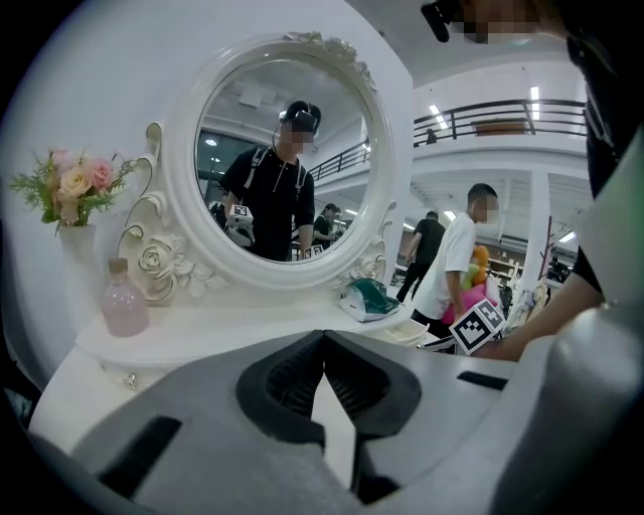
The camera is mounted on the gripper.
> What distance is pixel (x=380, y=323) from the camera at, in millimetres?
Roughly 334 mm from the viewpoint.
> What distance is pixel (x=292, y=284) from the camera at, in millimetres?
Roughly 318 mm from the viewpoint.
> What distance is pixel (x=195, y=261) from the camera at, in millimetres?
Roughly 222 mm from the viewpoint.
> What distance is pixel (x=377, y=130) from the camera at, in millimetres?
Roughly 375 mm from the viewpoint.
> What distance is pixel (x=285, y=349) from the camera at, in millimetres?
Roughly 76 mm from the viewpoint.
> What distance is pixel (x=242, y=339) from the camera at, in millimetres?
Roughly 211 mm from the viewpoint.
